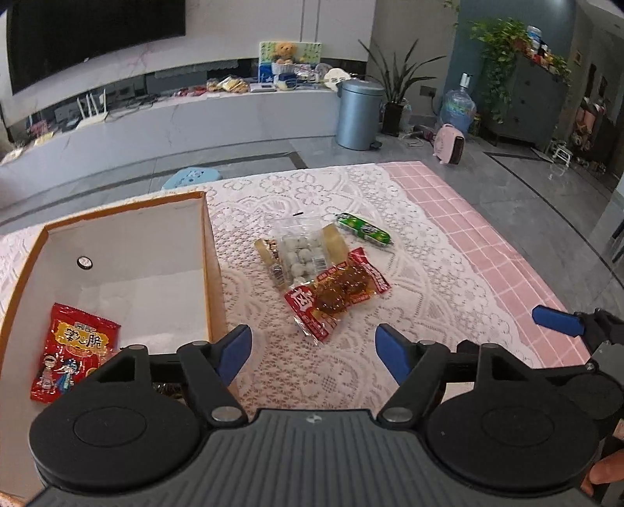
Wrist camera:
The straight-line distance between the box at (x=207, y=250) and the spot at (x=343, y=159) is 55.3 inches.
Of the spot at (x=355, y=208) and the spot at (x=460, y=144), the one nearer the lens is the spot at (x=355, y=208).
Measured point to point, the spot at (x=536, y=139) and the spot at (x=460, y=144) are 74.2 inches apart.
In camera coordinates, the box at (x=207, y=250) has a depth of 9.1 inches.
